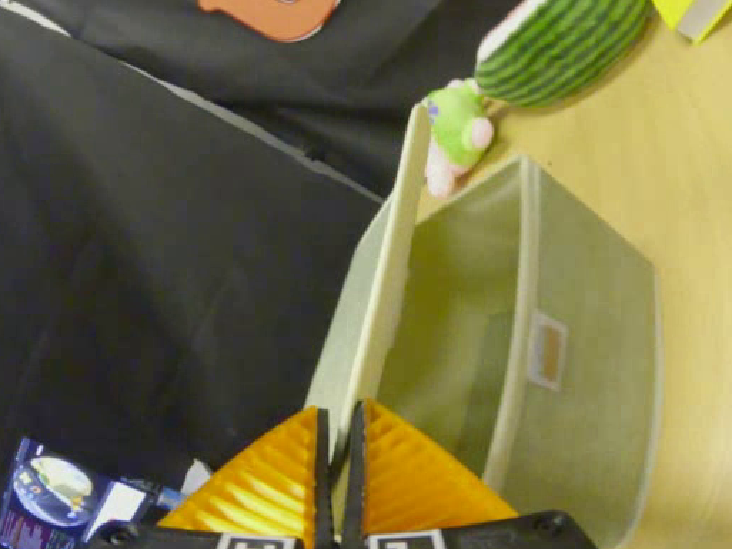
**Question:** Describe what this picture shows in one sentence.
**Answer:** A gripper with orange fingers is at the lid of an open, pale greenish box on a light wooden surface, with toys nearby and black cloth beside it.

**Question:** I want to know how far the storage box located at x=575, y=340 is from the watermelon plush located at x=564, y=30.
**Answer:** Roughly 43 cm

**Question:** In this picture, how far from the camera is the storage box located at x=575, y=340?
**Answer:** Roughly 22 cm

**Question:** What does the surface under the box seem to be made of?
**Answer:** It seems to be made of light-coloured wood.

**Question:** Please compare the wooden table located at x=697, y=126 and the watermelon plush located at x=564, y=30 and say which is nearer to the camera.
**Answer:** The wooden table

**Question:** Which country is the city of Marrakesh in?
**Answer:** Marrakesh is in Morocco.

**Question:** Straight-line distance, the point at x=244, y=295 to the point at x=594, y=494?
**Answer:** Roughly 95 cm

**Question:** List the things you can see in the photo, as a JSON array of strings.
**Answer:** ["storage box with an open lid", "orange and black gripper fingers", "watermelon-shaped object", "small green and pink plush toy", "light wooden surface", "black cloth", "dark blue package", "orange-brown object", "yellow object"]

